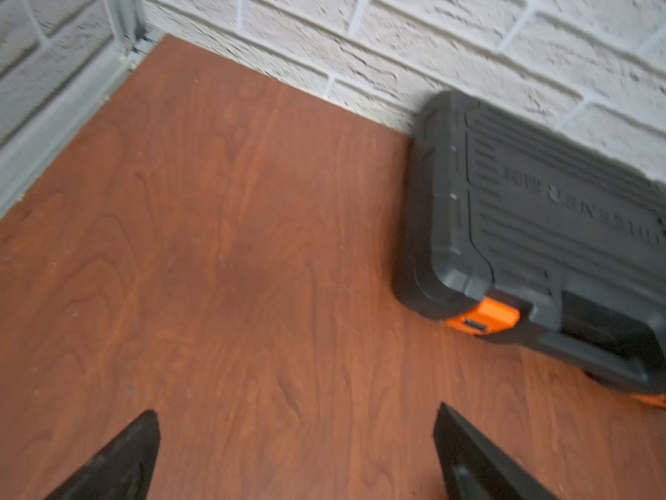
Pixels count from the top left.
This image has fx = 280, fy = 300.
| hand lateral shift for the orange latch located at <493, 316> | 17.3 centimeters to the right. |
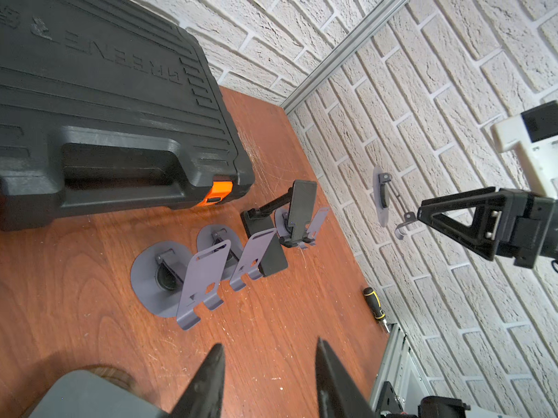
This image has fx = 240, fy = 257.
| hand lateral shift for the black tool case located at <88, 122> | 16.9 centimeters to the left. |
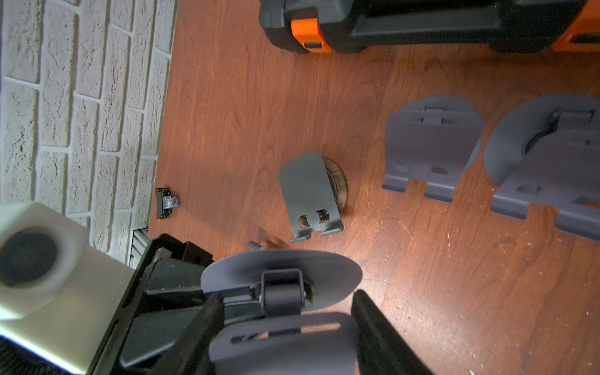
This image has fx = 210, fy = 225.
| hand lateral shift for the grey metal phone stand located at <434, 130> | 10.2 centimeters to the right. |
